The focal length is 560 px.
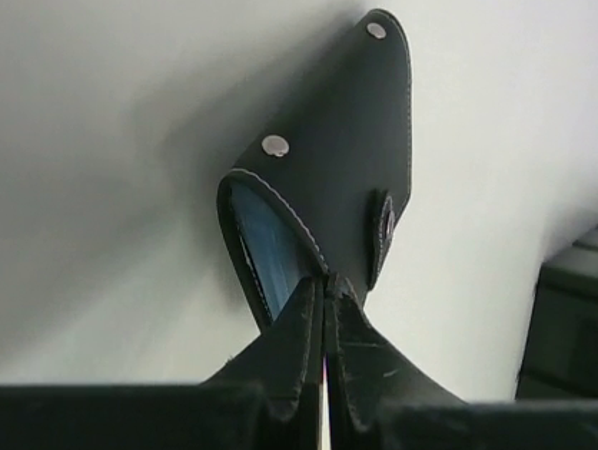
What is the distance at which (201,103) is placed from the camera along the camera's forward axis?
0.159m

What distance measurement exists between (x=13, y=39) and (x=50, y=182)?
32 mm

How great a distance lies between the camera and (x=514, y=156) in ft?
1.270

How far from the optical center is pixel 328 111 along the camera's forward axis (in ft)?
0.557

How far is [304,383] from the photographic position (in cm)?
7.9

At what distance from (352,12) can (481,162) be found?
6.60 inches

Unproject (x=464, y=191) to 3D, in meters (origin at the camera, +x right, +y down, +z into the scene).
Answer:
(0.098, -0.020, 0.328)

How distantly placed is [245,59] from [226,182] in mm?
43

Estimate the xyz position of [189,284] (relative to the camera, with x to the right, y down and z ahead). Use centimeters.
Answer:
(-3.3, 1.8, 17.1)

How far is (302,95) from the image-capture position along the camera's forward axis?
17.2cm

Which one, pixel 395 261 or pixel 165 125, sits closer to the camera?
pixel 165 125

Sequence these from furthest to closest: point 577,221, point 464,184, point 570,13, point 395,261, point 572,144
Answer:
1. point 577,221
2. point 572,144
3. point 570,13
4. point 464,184
5. point 395,261

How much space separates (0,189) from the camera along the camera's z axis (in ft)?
0.399

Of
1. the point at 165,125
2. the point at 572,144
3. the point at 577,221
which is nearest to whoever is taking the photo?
the point at 165,125

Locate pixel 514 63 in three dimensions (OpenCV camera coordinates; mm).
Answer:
(137, -103, 349)

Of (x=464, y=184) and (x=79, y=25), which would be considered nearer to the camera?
(x=79, y=25)

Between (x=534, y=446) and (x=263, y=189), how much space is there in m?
0.118

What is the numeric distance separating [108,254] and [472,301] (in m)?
0.294

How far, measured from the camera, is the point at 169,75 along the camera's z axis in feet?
0.488

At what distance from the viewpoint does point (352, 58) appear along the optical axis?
0.611 feet

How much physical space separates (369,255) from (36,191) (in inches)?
4.18

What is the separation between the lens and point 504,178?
380mm
